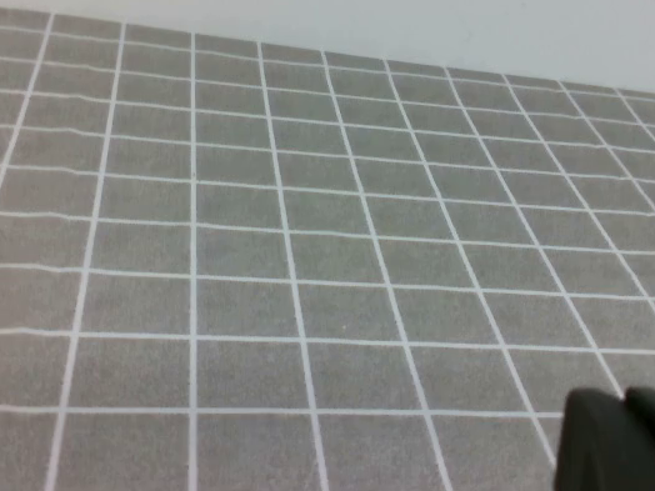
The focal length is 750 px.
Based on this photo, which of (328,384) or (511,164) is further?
(511,164)

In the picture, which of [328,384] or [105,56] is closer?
[328,384]

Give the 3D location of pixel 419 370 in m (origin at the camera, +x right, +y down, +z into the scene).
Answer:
(0.031, 0.043, 0.259)

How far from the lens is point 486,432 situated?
247 mm

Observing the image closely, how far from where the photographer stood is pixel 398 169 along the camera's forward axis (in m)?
0.342

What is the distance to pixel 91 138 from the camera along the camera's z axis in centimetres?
30.0

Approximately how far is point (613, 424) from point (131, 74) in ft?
0.955

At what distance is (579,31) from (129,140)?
25.3 cm

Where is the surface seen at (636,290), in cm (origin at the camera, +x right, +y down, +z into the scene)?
(12.7, 1.8, 31.6)

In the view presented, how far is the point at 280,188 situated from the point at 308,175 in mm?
17

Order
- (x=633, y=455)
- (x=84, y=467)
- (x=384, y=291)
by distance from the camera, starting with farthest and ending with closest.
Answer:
(x=384, y=291) > (x=84, y=467) > (x=633, y=455)

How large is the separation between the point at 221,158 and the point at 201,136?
0.051 feet

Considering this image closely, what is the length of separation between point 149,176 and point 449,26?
19.4 cm

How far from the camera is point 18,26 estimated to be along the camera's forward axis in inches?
13.58

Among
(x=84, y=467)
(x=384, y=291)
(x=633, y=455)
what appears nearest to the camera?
(x=633, y=455)

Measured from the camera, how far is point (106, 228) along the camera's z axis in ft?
0.871

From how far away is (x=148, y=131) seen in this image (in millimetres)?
313

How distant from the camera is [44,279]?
0.790 feet

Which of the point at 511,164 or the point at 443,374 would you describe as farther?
the point at 511,164

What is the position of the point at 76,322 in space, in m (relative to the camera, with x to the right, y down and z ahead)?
(-0.078, 0.024, 0.232)

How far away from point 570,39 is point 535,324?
19.8cm

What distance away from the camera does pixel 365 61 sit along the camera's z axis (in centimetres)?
40.4

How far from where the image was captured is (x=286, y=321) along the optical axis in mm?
258
